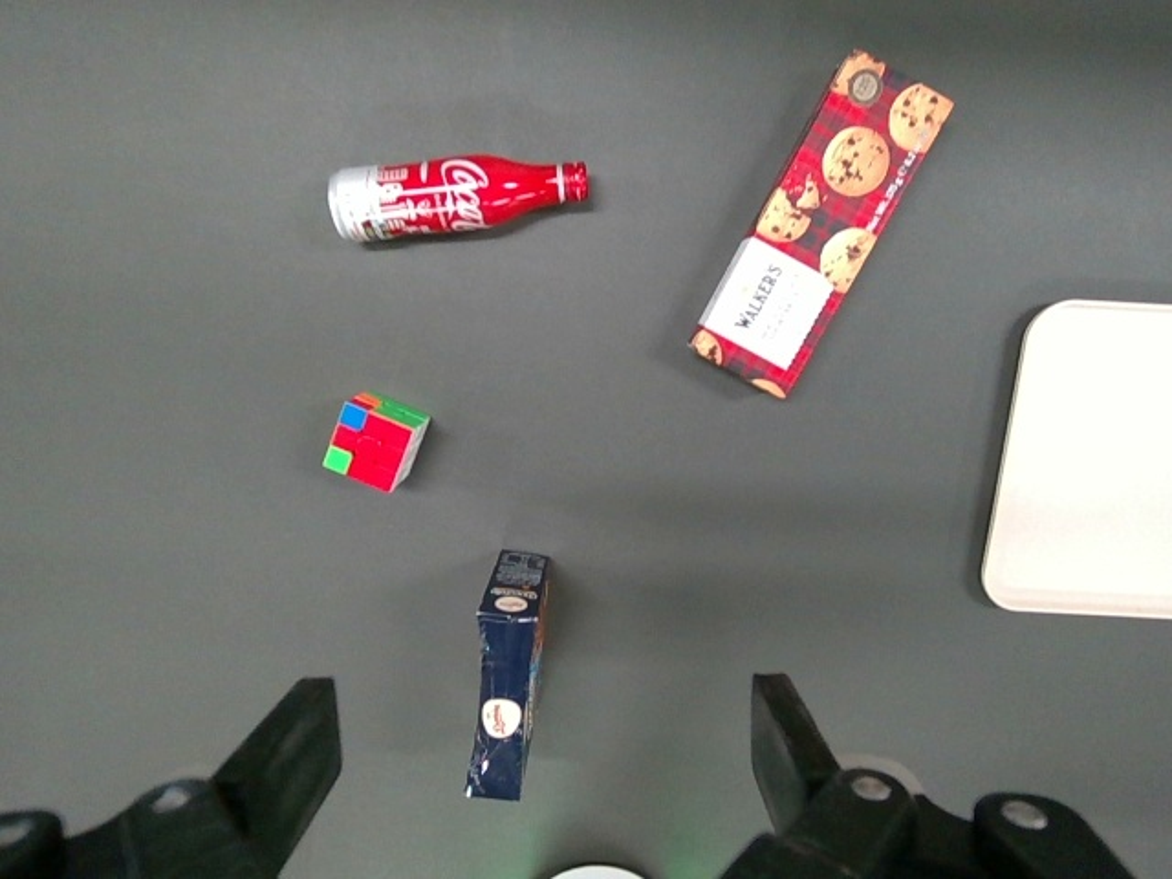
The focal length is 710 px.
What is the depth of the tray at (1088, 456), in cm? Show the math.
Actual size ≈ 25.8 cm
Edge pixels: (1075, 301), (1075, 614)
Apparent size = 614 − 301 = 313 px
Distance from the camera = focal length × actual size / apparent size = 710 × 25.8 / 313 = 58.5 cm
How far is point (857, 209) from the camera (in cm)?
49.0
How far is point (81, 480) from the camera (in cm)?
56.7
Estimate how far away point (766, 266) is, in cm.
50.2
